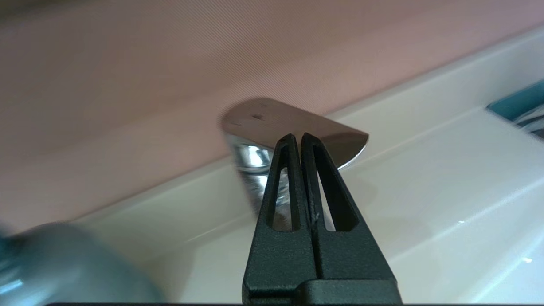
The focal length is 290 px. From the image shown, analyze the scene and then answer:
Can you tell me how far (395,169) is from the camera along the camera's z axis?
0.335 m

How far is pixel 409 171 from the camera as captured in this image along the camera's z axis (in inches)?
12.91

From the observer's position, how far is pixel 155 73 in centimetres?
22.7

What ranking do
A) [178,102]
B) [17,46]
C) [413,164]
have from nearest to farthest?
1. [17,46]
2. [178,102]
3. [413,164]

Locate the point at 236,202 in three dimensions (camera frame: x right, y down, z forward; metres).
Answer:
(-0.041, 0.057, 0.332)

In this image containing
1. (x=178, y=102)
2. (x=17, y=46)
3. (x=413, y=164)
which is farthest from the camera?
(x=413, y=164)

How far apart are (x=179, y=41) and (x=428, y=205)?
281 mm

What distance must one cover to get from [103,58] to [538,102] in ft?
1.646

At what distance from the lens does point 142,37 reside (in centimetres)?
21.0

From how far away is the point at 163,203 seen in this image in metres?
0.294

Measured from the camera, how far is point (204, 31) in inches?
8.76

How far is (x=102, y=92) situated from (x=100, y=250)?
0.121 meters

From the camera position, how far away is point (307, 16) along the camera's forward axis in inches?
9.63

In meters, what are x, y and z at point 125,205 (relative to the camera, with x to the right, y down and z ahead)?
(-0.145, 0.052, 0.284)

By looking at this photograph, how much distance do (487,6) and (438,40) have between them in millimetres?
63

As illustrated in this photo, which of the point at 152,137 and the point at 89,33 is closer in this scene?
the point at 89,33

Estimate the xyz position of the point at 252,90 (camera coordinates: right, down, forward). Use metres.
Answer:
(-0.018, -0.058, 0.267)

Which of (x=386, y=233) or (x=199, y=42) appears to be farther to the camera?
(x=386, y=233)

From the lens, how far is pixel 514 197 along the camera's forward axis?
286 millimetres

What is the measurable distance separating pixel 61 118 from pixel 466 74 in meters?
0.404

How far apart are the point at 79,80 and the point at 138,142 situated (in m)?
0.067

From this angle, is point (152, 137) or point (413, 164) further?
point (413, 164)

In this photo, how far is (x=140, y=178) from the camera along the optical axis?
10.97 inches
